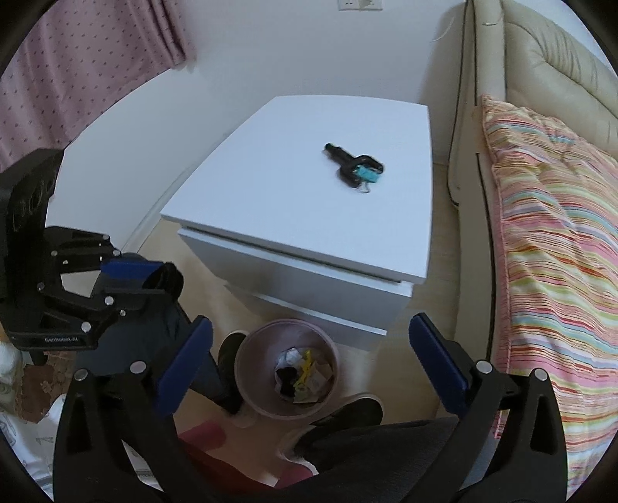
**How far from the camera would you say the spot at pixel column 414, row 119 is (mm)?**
342

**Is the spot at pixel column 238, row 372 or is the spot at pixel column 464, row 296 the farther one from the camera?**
spot at pixel column 464, row 296

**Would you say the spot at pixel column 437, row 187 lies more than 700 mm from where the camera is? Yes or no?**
yes

